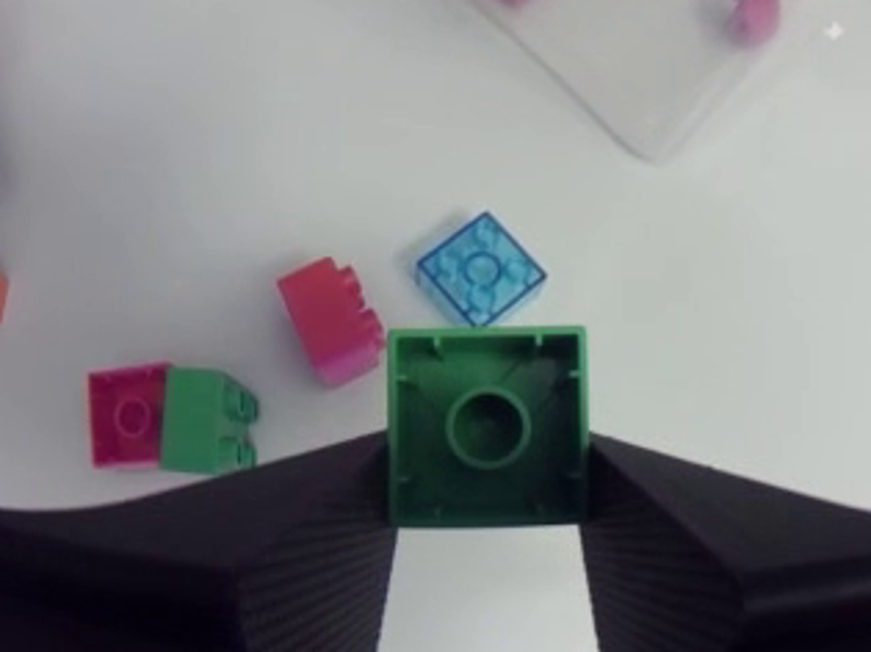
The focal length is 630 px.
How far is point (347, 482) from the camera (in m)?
0.072
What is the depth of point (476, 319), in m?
0.201
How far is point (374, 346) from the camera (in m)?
0.186
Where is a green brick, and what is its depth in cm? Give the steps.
Location: (488, 418)
Endpoints: (488, 330), (488, 526)
Span in pixels = 526 - 330 = 196 px
True span: about 3.2 cm
Distance from the camera = focal length * true span / span in pixels = 630 * 3.2 / 196 = 10.3 cm
